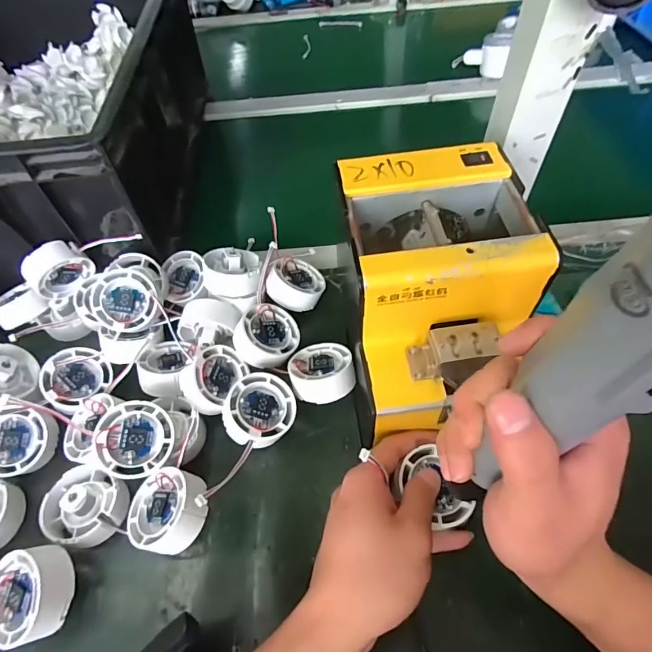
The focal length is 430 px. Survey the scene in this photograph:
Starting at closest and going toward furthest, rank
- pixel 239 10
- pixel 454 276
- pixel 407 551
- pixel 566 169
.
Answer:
1. pixel 407 551
2. pixel 454 276
3. pixel 239 10
4. pixel 566 169

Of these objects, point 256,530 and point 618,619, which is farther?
point 256,530

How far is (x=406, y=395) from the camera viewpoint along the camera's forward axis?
0.286 meters

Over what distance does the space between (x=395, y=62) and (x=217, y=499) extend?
3.257 feet

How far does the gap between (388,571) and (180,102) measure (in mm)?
610

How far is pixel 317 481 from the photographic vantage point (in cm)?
33.2

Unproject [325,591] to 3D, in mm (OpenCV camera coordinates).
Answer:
(0, 138, 222)

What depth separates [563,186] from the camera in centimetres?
104.6

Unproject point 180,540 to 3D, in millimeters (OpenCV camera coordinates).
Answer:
(-98, 144, 287)

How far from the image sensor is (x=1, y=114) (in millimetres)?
531

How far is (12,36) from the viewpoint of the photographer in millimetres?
633

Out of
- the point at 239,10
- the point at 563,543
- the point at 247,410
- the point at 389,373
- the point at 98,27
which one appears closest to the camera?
the point at 563,543

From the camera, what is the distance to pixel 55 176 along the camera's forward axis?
34.2 cm

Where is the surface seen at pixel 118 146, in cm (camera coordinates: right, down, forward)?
(-17.0, -14.6, 35.0)

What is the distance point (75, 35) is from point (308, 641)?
79.5 cm

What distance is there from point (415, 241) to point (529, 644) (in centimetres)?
27.3

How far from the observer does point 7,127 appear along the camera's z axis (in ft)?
1.732

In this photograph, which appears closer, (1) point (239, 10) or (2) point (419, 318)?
(2) point (419, 318)

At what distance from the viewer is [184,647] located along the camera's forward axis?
0.240m

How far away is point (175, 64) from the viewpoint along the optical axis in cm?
55.9

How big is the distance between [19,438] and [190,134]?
440 millimetres

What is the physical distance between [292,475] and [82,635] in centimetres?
17.2

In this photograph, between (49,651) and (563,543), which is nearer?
(563,543)
